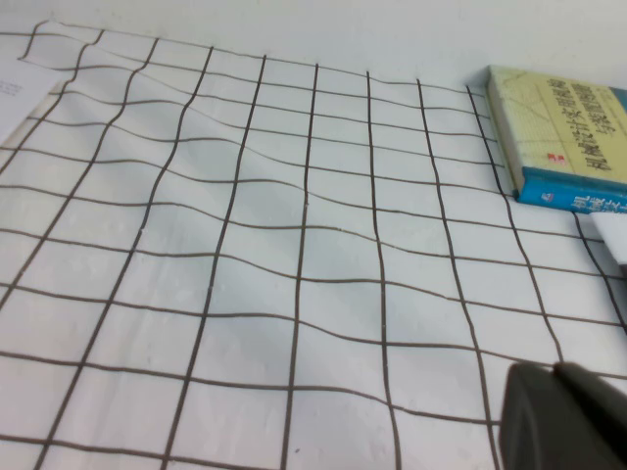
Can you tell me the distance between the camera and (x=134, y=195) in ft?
1.192

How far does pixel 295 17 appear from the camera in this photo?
0.527 m

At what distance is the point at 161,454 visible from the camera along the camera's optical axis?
0.244 m

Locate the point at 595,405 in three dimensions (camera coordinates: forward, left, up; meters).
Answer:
(0.097, -0.046, -0.026)

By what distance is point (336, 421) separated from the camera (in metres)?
0.268

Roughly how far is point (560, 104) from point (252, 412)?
400mm

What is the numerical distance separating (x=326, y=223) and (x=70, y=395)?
0.179 m

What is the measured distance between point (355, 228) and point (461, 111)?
0.703ft

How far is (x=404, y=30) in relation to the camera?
536 mm

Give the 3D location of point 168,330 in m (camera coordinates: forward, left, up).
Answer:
(0.292, 0.070, -0.041)

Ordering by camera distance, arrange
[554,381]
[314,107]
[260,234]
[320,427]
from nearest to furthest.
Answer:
[554,381]
[320,427]
[260,234]
[314,107]

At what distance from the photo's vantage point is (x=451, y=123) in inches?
19.90

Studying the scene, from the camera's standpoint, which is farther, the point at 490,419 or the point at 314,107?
the point at 314,107

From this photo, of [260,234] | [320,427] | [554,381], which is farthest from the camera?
[260,234]

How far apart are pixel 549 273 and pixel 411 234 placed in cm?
8.8

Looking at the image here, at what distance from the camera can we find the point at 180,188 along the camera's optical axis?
1.232 feet

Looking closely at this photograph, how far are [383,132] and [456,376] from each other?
0.237 m

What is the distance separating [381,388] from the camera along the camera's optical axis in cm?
28.5

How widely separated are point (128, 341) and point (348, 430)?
11.1 centimetres

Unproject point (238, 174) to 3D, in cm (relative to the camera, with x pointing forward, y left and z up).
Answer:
(39.6, 4.9, 4.9)

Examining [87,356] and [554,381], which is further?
[87,356]

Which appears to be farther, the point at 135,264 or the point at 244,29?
the point at 244,29

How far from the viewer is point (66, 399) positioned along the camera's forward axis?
0.256 metres
